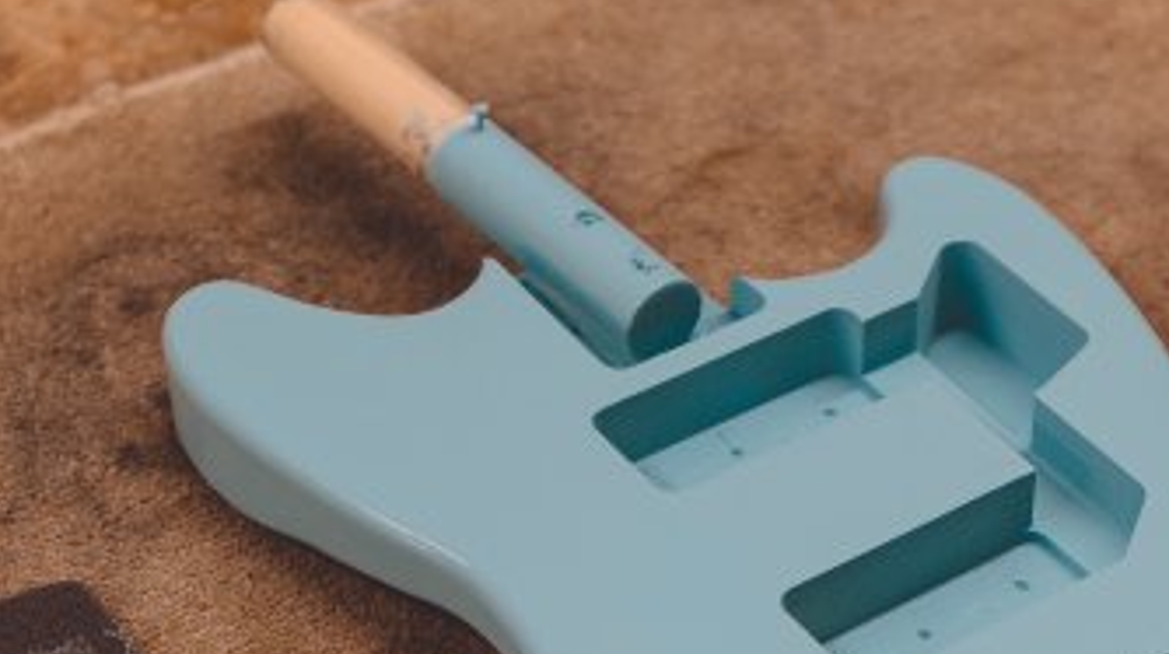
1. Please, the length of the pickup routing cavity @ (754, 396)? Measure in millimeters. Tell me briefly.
In real life, the pickup routing cavity @ (754, 396) is about 88 mm long.
